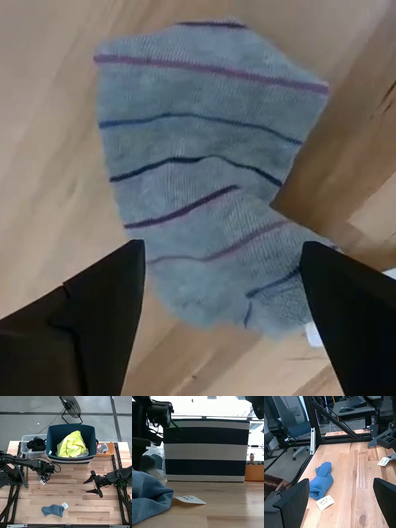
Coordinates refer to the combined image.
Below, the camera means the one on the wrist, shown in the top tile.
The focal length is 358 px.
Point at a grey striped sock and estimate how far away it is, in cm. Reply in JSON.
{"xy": [205, 188], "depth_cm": 13.0}
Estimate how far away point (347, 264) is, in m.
0.086
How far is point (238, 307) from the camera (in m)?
0.131
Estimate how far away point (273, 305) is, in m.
0.120
